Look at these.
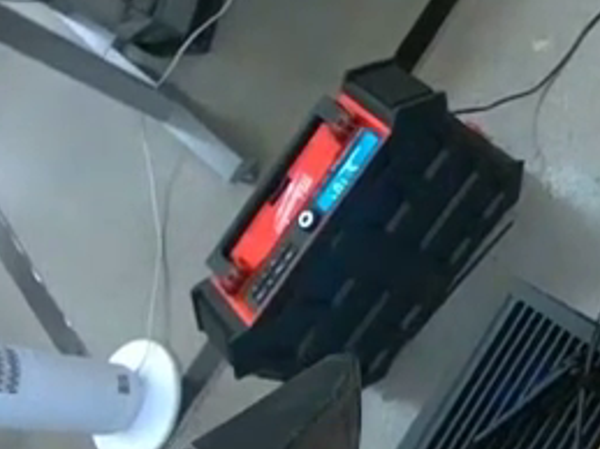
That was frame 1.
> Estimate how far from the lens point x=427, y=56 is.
1.60 m
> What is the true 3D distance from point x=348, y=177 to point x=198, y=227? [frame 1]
0.84 m
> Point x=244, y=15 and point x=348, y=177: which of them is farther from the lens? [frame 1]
Point x=244, y=15
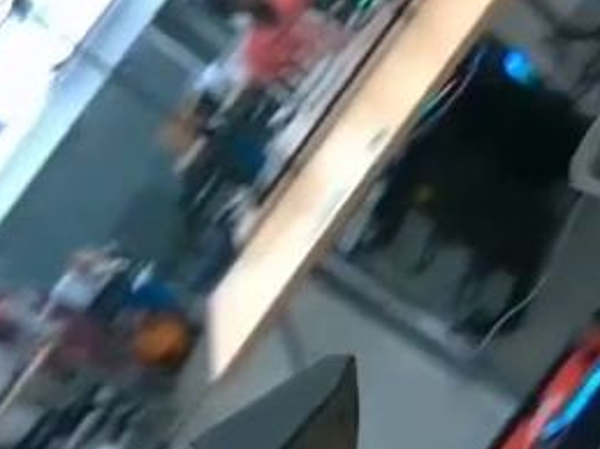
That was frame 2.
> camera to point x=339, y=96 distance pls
2.44 m
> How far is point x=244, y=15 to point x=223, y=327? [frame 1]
1.09 m
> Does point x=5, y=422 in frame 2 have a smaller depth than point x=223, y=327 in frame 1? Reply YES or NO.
NO
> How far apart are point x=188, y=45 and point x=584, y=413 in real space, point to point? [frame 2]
2.80 m
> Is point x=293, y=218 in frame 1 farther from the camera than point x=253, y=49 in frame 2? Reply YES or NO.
NO
